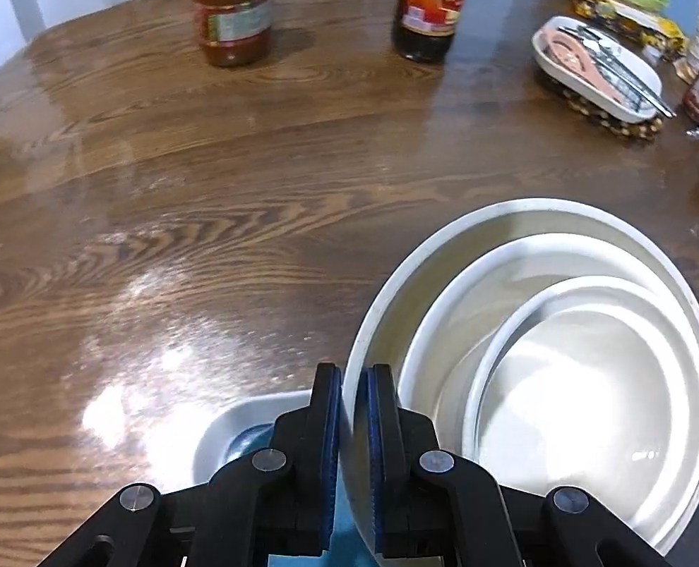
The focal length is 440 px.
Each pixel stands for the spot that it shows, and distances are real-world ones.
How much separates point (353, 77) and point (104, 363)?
1.023ft

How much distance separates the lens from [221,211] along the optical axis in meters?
0.284

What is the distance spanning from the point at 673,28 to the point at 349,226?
659 mm

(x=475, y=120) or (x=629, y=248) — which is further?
(x=475, y=120)

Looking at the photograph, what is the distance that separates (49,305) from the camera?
9.44 inches

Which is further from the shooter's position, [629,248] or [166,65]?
[166,65]

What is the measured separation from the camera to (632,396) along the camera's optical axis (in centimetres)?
11.7

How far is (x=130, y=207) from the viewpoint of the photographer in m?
0.280

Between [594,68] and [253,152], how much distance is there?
0.341 m

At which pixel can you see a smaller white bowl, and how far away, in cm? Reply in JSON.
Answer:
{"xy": [592, 403], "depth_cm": 12.5}

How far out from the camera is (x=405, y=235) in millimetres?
286

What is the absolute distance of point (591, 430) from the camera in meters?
0.122

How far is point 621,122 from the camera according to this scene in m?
0.361

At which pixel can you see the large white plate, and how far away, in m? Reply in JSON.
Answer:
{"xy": [401, 290], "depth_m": 0.123}

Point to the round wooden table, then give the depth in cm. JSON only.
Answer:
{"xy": [154, 219], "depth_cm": 27.7}

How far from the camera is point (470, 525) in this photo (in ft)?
0.203

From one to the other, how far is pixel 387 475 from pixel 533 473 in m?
0.074

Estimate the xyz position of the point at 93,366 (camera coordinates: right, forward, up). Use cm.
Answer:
(-15.3, 22.6, -5.1)

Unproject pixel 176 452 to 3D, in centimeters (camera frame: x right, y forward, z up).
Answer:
(-9.3, 20.9, -9.1)

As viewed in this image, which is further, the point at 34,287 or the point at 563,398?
the point at 34,287
